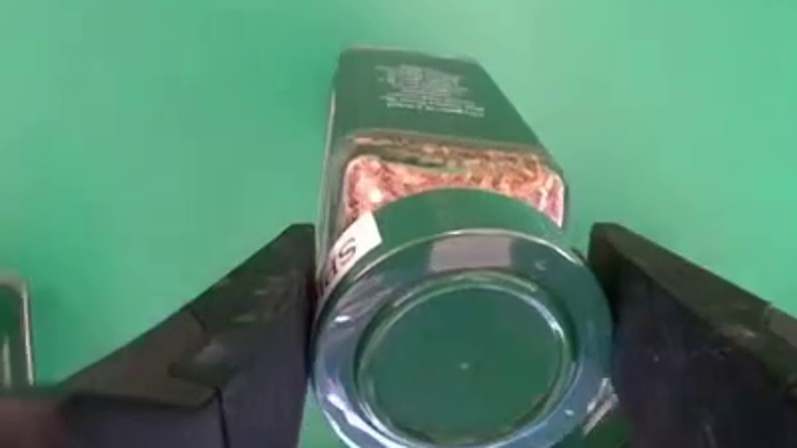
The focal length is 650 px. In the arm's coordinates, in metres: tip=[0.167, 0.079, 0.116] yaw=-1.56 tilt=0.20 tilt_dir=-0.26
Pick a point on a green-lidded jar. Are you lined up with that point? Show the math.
Green-lidded jar: pixel (464, 325)
Where the gripper would land: (465, 257)
Offset right in the image ≈ -0.004 m
Offset up in the image ≈ -0.001 m
Image right, in the arm's axes = (cos(yaw), sin(yaw)) = (cos(-1.56), sin(-1.56)) = (0.011, -1.000)
Image up, in the arm's axes = (-sin(yaw), cos(yaw)) = (1.000, 0.011)
Move = offset right × image right + offset up × image up = -0.004 × (0.011, -1.000) + (-0.001) × (1.000, 0.011) = (-0.001, 0.004) m
Target = tip + move = (0.167, 0.079) + (-0.001, 0.004) = (0.166, 0.083) m
Distance to move = √((-0.001)² + 0.004²) = 0.004 m
Lined up (within 0.02 m)? 0.004 < 0.02, so yes
